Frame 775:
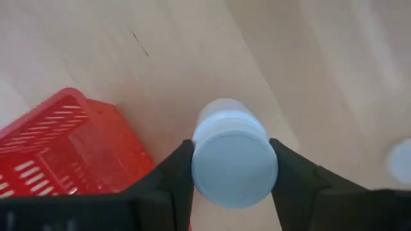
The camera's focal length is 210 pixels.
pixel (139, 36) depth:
17.1 centimeters
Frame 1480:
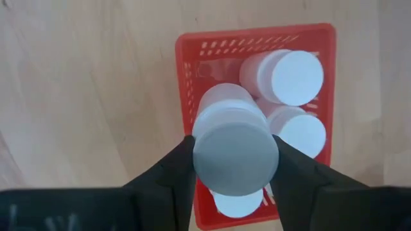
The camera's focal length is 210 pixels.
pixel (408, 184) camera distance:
25.2 centimeters
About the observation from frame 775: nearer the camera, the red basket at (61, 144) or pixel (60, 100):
Pixel (60, 100)
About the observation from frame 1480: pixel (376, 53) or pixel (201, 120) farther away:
Pixel (376, 53)
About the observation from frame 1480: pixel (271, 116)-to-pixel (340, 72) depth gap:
6.5 centimeters
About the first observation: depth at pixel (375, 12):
16.8 centimeters
